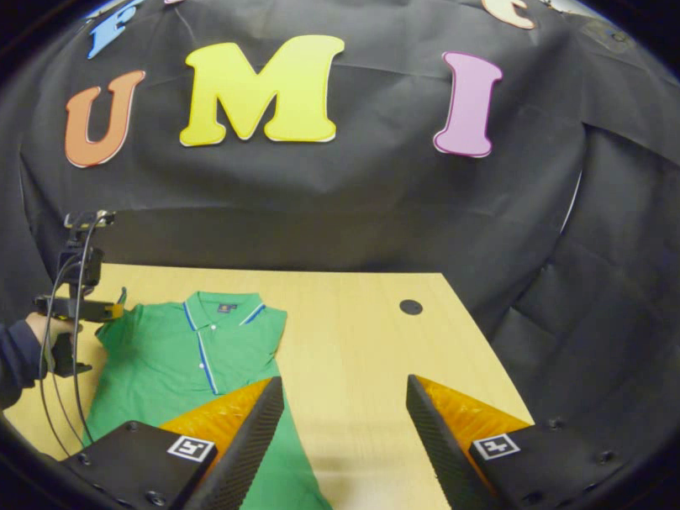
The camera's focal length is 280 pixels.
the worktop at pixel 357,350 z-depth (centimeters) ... 45.8
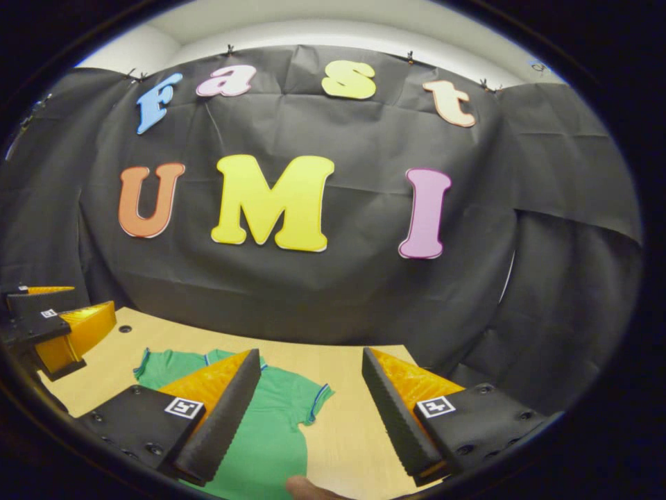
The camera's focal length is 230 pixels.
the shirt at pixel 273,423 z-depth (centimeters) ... 31.5
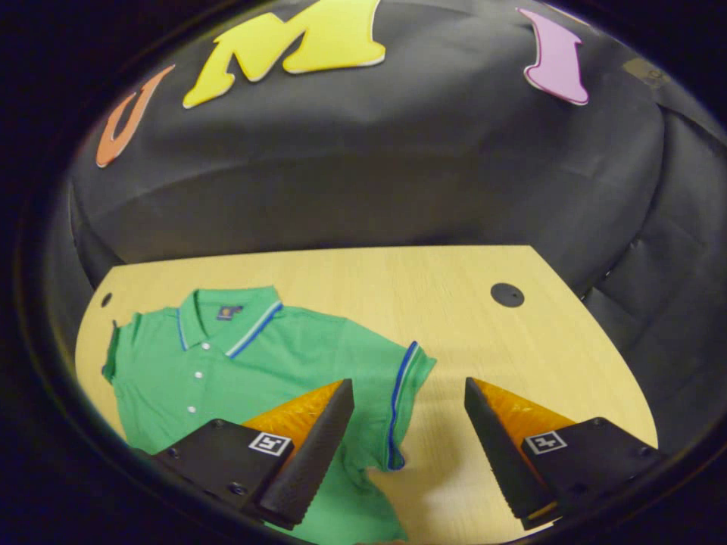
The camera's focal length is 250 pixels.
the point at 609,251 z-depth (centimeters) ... 39.2
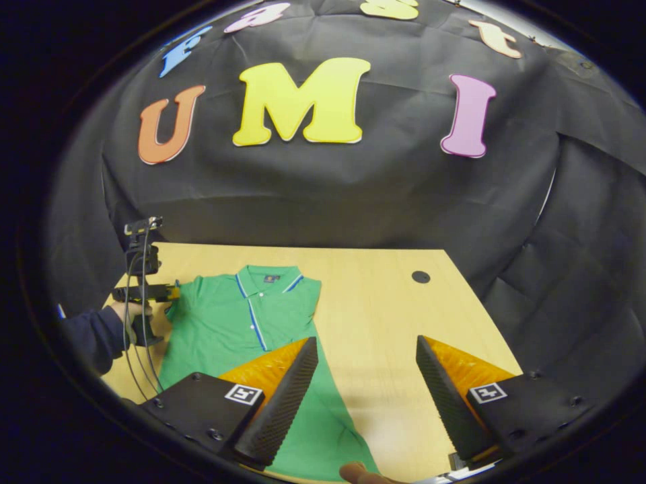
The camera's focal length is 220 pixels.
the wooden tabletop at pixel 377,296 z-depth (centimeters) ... 49.3
